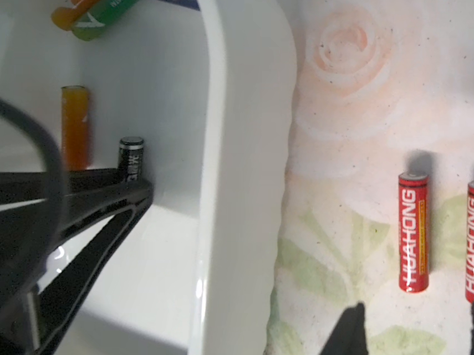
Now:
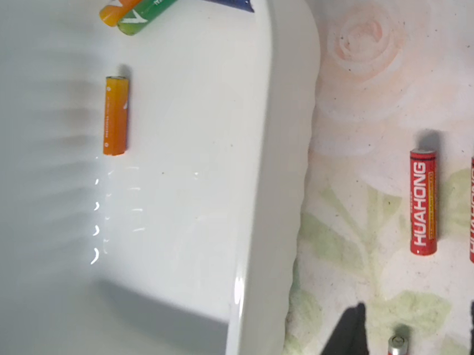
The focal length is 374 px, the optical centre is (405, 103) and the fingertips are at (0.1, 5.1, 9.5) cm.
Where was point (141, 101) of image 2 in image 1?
[101, 113]
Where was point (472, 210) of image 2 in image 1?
[468, 242]
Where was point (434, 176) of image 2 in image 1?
[425, 204]
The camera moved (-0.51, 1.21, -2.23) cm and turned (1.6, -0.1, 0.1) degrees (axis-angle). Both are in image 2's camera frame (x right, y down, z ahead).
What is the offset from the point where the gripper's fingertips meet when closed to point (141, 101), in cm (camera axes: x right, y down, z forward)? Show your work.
Same point in image 1: (101, 113)
Lens distortion: small
Without the rotation = (101, 113) rotated by (-1.6, 0.1, -0.1) degrees = (102, 124)
Disparity in x = 102 - 141 = -39 px
Pixels from centre = 102 - 405 = -303 px
Depth = (focal length * move right - pixels from centre * move ahead) / disparity = (374 * (-0.51) - (-303) * (-2.23)) / (-39) = (-190.74 - 675.69) / (-39) = -866.43 / (-39) = 22.2 cm
Right of the camera = (x - centre x) * depth / focal length = (141 - 405) * 22.2 / 374 = -15.7 cm
Down from the camera = (y - centre y) * depth / focal length = (101 - 103) * 22.2 / 374 = -0.1 cm
Offset = (right, down, depth) - fingertips = (-15.7, -0.1, 22.2) - (0.1, 5.1, 9.5) = (-15.8, -5.2, 12.7) cm
Between the fingers? no
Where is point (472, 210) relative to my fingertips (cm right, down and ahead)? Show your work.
Same point in image 1: (468, 242)
Lens distortion: small
Without the rotation = (468, 242) rotated by (-1.6, 0.1, -0.1) degrees = (470, 254)
Disparity in y = 254 - 210 = 44 px
Pixels from centre = 254 - 103 = 151 px
Depth = (focal length * move down - pixels from centre * move ahead) / disparity = (374 * 1.21 - 151 * (-2.23)) / 44 = (452.54 - (-336.73)) / 44 = 789.27 / 44 = 17.9 cm
Right of the camera ≈ 3.2 cm
Down from the camera ≈ 4.8 cm
Offset = (right, down, depth) - fingertips = (3.2, 4.8, 17.9) - (0.1, 5.1, 9.5) = (3.1, -0.3, 8.4) cm
Between the fingers? no
